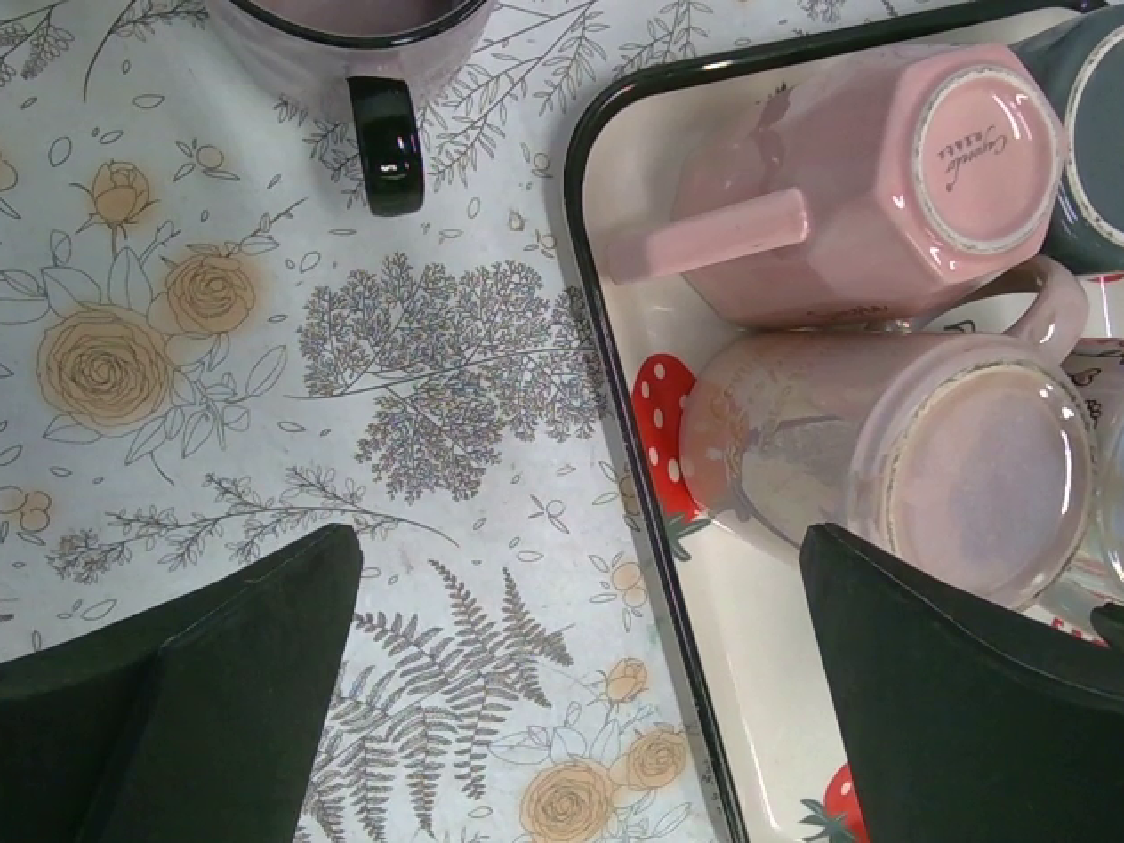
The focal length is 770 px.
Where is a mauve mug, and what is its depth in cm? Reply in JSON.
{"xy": [867, 194], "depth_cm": 19.5}
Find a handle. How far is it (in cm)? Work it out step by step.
Position in the image: (379, 93)
Endpoints: (378, 79), (399, 214)
Apparent size = √((399 − 378)² + (214 − 79)²) = 137 px
Physical size ≈ 3.4 cm
Depth = focal length × physical size / apparent size = 770 × 3.4 / 137 = 19.1 cm
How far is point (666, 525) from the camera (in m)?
0.302
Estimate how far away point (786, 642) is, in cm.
32.9
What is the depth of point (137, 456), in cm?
25.2
